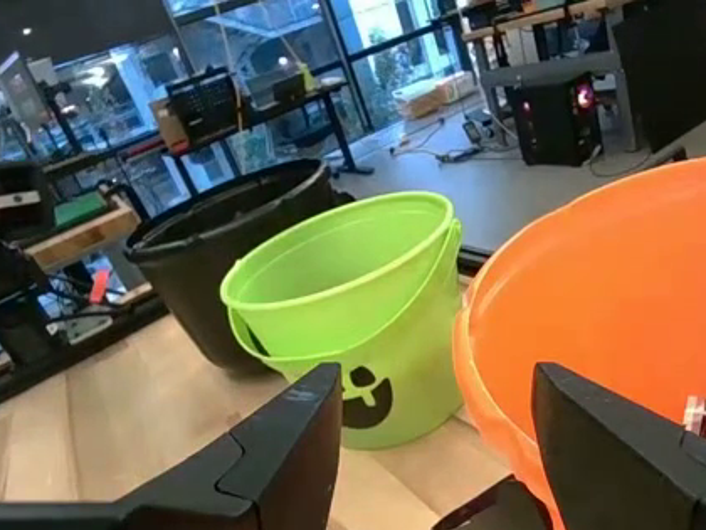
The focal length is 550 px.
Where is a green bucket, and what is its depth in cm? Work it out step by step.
Position in the image: (303, 308)
Endpoints: (248, 324), (452, 222)
Size in the image = sqrt((452 - 248)**2 + (324 - 222)**2) = 228 px
Physical size ~ 12.2 cm
Distance = focal length * physical size / size in the image = 550 * 12.2 / 228 = 29.4 cm
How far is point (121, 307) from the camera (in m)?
0.683
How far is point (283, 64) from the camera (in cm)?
450.2
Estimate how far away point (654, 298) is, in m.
0.232
